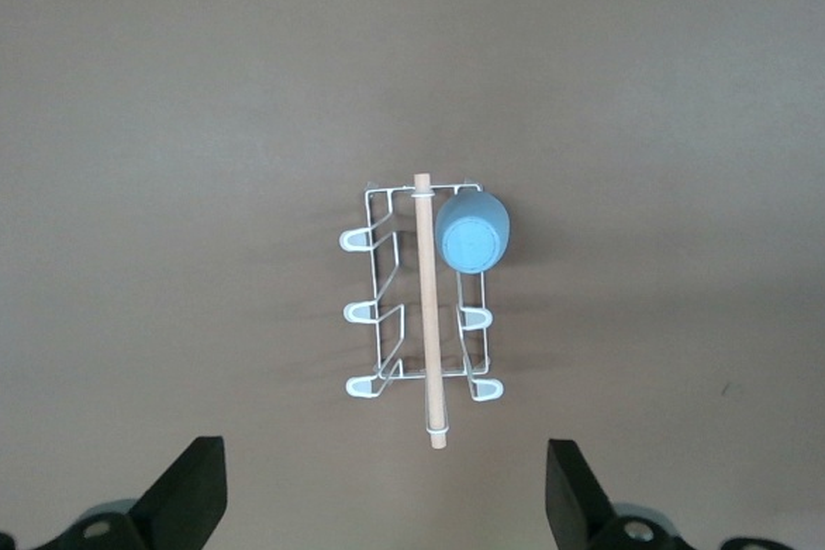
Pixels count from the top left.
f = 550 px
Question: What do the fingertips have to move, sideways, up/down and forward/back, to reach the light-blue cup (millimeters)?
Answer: Right 58 mm / up 76 mm / forward 329 mm

